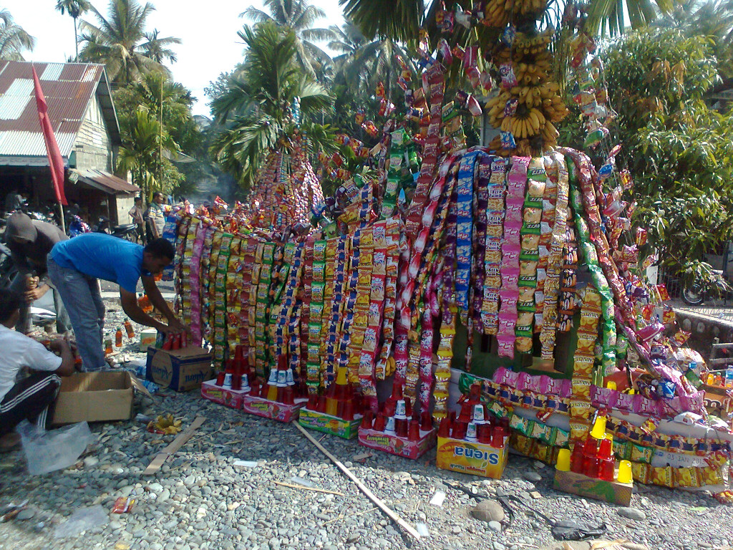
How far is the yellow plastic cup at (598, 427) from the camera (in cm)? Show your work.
Opposite edges: (604, 416), (595, 438)
True size ≈ 15.6 cm
Size in the image = √((604 - 595)² + (438 - 416)²) = 24 px
Focal length ≈ 530 px
Distance from the camera = focal length × true size / size in the image = 530 × 15.6 / 24 = 344.5 cm
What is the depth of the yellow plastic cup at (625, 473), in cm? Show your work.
Opposite edges: (625, 459), (625, 484)
True size ≈ 15.3 cm
Size in the image = 484 - 459 = 25 px
Distance from the camera = focal length × true size / size in the image = 530 × 15.3 / 25 = 324.4 cm
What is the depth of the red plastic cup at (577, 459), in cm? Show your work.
Opposite edges: (578, 441), (576, 473)
True size ≈ 20.4 cm
Size in the image = √((578 - 576)² + (473 - 441)²) = 32 px
Distance from the camera = focal length × true size / size in the image = 530 × 20.4 / 32 = 337.9 cm
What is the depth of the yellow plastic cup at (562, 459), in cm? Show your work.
Opposite edges: (564, 448), (562, 471)
True size ≈ 14.9 cm
Size in the image = √((564 - 562)² + (471 - 448)²) = 23 px
Distance from the camera = focal length × true size / size in the image = 530 × 14.9 / 23 = 343.3 cm
